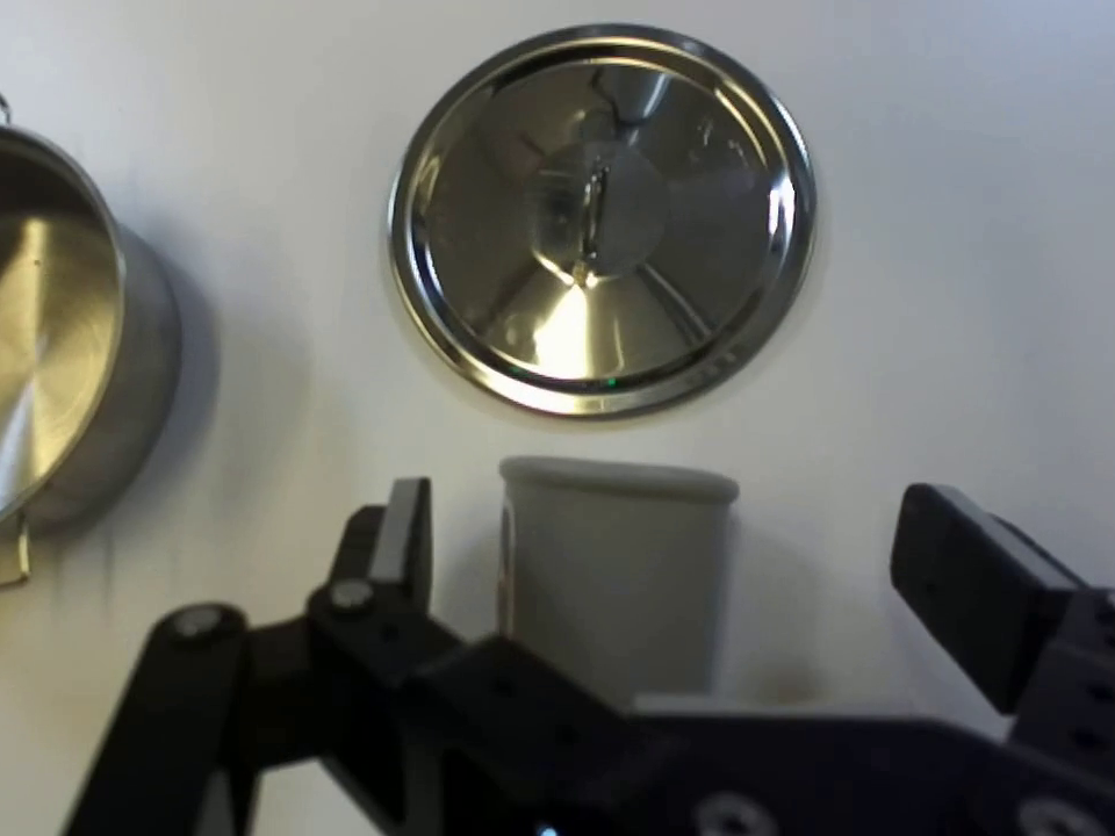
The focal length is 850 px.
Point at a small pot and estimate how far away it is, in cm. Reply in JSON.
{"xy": [151, 360], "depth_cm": 19.8}
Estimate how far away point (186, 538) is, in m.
0.208
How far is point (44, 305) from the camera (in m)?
0.222
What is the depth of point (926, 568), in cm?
15.1
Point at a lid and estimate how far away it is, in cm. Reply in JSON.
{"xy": [639, 244], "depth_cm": 19.9}
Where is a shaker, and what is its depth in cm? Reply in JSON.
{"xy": [617, 570], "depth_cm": 15.0}
